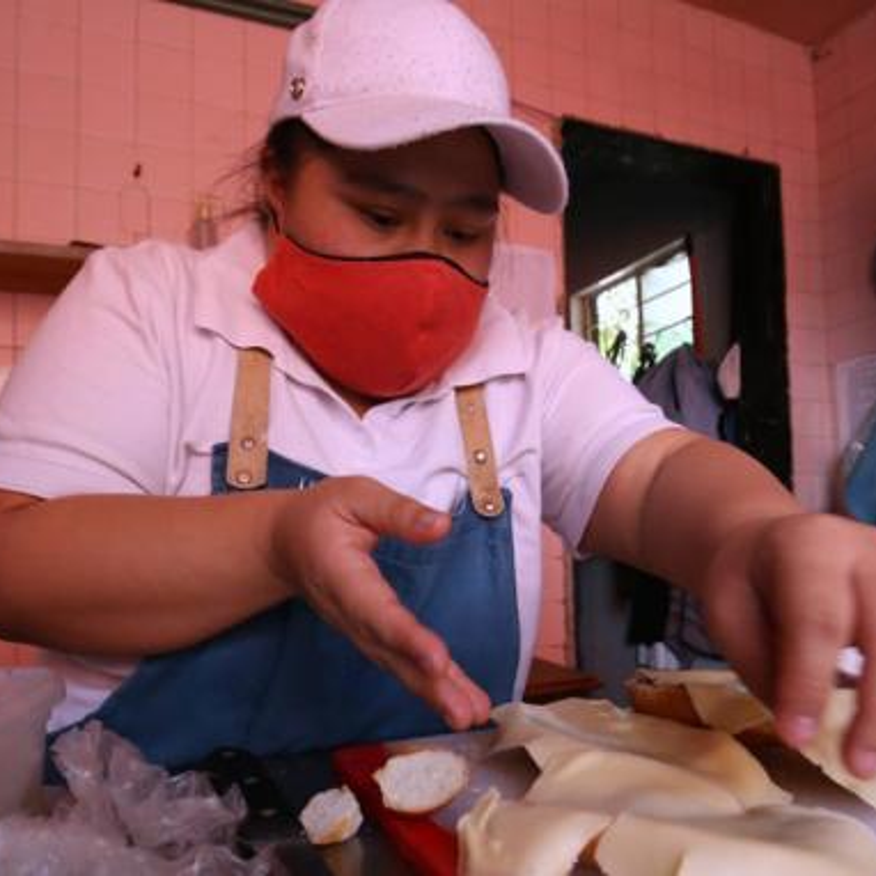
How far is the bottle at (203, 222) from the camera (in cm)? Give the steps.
Opposite edges: (208, 196), (201, 249)
Physical span: about 12.1 cm
Apparent span = sqrt((208 - 201)^2 + (249 - 196)^2) = 53 px
Focal length: about 820 px
Depth = focal length * physical span / apparent span = 820 * 12.1 / 53 = 187.2 cm
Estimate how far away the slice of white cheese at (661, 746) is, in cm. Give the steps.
Opposite edges: (494, 746), (790, 795)
Physical span: about 21.0 cm
Apparent span = sqrt((790 - 494)^2 + (795 - 746)^2) = 300 px
Depth = focal length * physical span / apparent span = 820 * 21.0 / 300 = 57.4 cm
